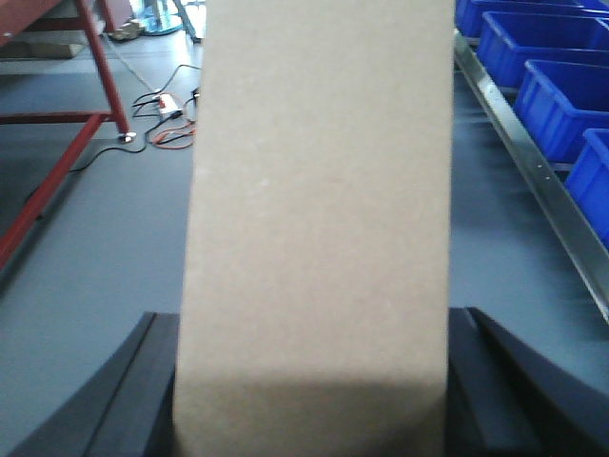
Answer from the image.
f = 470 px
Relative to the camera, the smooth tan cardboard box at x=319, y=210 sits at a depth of 80 mm.
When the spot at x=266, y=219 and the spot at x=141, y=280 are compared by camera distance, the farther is the spot at x=141, y=280.
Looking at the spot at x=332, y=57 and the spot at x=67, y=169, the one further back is the spot at x=67, y=169.
